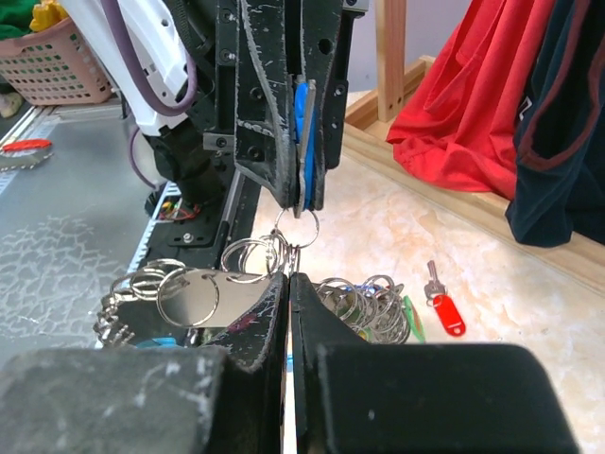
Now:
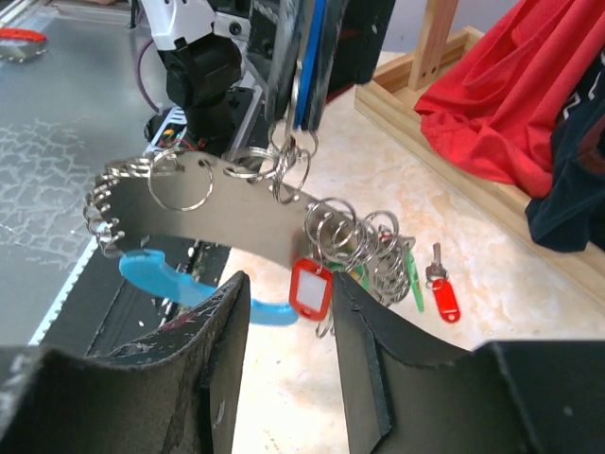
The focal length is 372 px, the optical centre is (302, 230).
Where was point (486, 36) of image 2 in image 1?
[435, 63]
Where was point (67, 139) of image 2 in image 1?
[77, 228]
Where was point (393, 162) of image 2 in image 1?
[376, 191]
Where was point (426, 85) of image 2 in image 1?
[395, 115]
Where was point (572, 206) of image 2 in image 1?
[536, 203]
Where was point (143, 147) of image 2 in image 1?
[145, 221]
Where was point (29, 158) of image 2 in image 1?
[46, 252]
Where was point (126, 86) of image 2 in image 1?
[123, 170]
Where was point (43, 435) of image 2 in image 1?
on the gripper
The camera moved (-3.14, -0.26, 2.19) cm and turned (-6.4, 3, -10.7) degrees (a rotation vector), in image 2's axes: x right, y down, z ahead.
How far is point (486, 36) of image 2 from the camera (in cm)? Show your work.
Same point in image 1: (435, 63)
Lens distortion: small
Corrected for the turn = (435, 63) rotated by (6.4, -3, 10.7) degrees = (453, 42)
Shift in x = 453 - 486 = -33 px
Pixels from centre = 453 - 302 = 151 px
Depth = (focal length * move right - pixels from centre * move ahead) / shift = (372 * (-3.14) - 151 * 2.19) / (-33) = (-1168.08 - 330.69) / (-33) = -1498.77 / (-33) = 45.4 cm
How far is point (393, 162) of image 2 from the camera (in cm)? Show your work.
Same point in image 1: (376, 191)
Lens distortion: small
Corrected for the turn = (376, 191) rotated by (6.4, -3, 10.7) degrees = (367, 162)
Shift in x = 367 - 393 = -26 px
Pixels from centre = 367 - 302 = 65 px
Depth = (focal length * move right - pixels from centre * move ahead) / shift = (372 * (-3.14) - 65 * 2.19) / (-26) = (-1168.08 - 142.35) / (-26) = -1310.43 / (-26) = 50.4 cm
